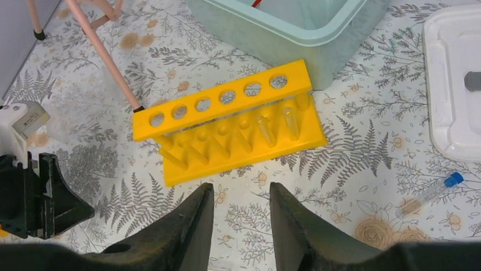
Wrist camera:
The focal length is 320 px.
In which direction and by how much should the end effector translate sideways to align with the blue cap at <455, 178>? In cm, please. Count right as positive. 24.1
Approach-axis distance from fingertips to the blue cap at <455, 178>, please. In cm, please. 12.2
